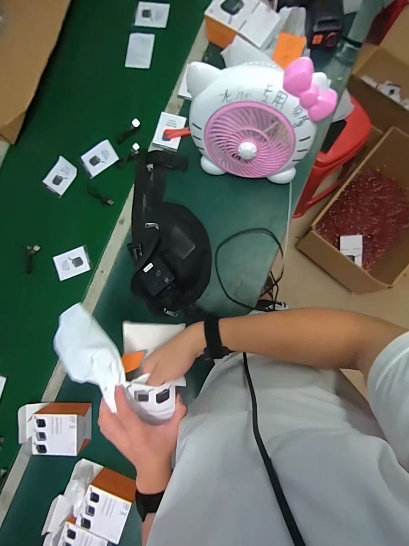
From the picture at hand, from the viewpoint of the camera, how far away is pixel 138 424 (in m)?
0.330

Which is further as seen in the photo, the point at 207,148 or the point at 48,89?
the point at 48,89

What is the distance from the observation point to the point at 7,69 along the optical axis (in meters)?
0.818

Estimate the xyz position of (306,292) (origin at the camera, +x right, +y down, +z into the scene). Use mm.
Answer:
(557, 110, 1280)

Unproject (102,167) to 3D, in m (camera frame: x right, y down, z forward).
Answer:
(-0.288, -0.298, 0.735)

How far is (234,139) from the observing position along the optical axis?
522 mm

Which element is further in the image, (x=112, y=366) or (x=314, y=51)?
(x=314, y=51)

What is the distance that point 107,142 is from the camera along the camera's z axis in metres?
0.738

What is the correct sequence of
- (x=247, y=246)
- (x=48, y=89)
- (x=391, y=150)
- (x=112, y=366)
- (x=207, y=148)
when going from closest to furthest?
(x=112, y=366)
(x=207, y=148)
(x=247, y=246)
(x=48, y=89)
(x=391, y=150)

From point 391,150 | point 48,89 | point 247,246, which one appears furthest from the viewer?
point 391,150

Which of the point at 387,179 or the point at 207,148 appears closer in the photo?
the point at 207,148

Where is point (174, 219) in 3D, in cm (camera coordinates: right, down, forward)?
(-7.0, -12.8, 61.0)

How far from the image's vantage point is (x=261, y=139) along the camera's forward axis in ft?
1.645

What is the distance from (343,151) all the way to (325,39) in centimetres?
42.2

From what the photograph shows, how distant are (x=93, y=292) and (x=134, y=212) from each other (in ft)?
0.813

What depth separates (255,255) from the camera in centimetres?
63.8

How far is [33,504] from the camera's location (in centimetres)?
69.8

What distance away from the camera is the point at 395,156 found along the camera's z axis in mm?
1215

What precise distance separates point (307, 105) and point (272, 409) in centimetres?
48.3

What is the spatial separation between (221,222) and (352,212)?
0.910 meters

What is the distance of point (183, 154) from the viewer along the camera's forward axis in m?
0.698

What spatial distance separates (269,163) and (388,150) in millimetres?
1133

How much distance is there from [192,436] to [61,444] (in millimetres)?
496
